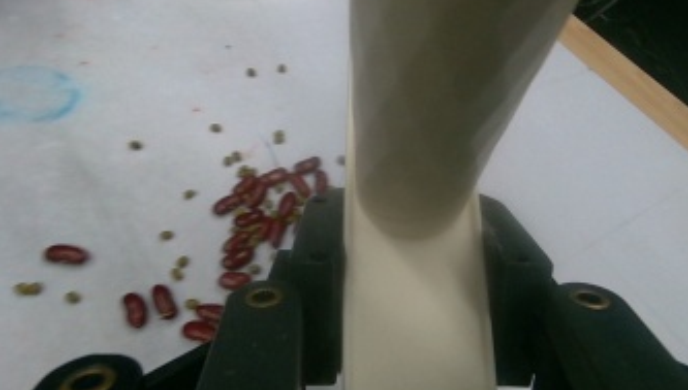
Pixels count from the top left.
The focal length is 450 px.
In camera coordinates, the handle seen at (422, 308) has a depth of 81 mm.
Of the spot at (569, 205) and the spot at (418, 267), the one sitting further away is the spot at (569, 205).
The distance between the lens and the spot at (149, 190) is 224 mm.
